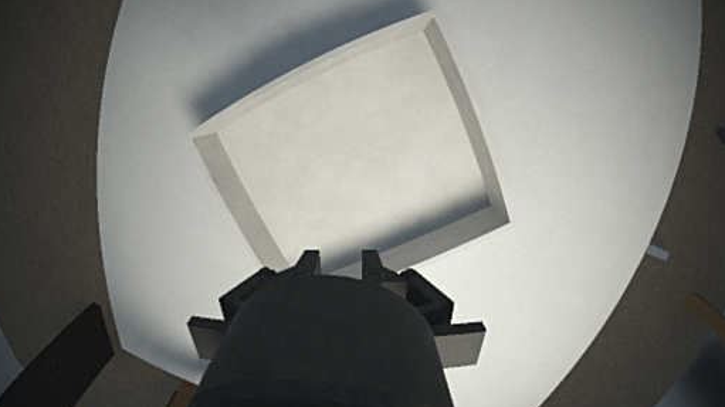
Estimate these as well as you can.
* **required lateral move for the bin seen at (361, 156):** right
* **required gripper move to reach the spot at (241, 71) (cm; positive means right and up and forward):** (-13.2, 13.1, 22.1)
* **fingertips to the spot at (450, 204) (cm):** 24.9
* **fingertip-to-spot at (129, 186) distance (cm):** 40.9
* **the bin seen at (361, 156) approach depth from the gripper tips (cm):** 21.7
